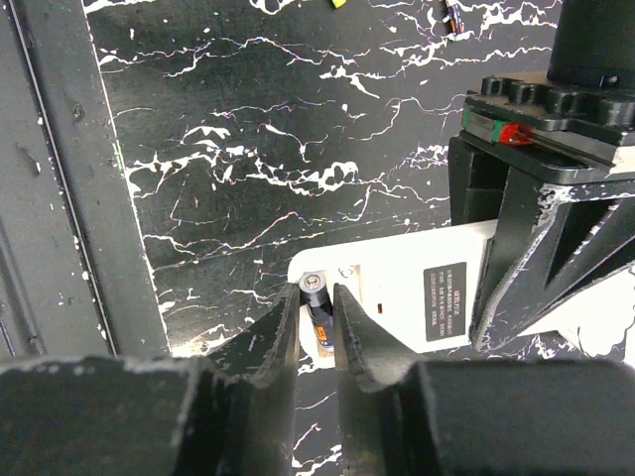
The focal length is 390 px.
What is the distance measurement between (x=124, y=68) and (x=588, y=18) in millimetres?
286

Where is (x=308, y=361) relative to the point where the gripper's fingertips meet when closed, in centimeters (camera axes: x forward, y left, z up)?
(24.6, 1.2, -10.2)

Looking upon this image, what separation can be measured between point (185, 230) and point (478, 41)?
1.187ft

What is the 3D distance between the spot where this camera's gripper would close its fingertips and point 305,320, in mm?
14

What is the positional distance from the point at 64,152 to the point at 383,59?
284 millimetres

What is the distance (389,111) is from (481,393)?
382 millimetres

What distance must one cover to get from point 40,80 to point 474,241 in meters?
0.30

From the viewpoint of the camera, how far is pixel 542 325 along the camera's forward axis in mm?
171

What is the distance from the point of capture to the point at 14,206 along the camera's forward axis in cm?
26.8

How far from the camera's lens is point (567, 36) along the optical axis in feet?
0.41

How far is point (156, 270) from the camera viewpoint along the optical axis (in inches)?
12.49

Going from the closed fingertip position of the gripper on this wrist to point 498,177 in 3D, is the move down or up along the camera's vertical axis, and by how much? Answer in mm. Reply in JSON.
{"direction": "up", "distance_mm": 45}

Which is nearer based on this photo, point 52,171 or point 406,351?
point 406,351

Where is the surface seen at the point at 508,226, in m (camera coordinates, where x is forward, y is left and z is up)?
(0.128, -0.062, 0.005)

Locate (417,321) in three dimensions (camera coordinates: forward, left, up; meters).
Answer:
(0.156, -0.038, -0.032)

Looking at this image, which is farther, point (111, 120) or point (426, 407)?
point (111, 120)

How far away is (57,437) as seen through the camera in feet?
0.10

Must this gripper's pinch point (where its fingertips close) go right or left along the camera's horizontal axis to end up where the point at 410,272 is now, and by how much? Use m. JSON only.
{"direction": "right", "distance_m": 0.035}

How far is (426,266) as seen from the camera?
0.475ft

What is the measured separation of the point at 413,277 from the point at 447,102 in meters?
0.33

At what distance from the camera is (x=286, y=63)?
33.1 cm

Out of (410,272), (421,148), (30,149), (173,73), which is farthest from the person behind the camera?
(421,148)

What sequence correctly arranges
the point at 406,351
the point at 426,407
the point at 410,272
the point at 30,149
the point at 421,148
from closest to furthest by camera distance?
the point at 426,407
the point at 406,351
the point at 410,272
the point at 30,149
the point at 421,148

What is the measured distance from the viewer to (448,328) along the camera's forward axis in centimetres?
16.0

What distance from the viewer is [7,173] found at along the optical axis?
0.26 metres

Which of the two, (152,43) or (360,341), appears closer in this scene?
(360,341)

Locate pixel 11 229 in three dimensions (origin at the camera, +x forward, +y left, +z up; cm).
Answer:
(27.0, 21.8, 0.9)
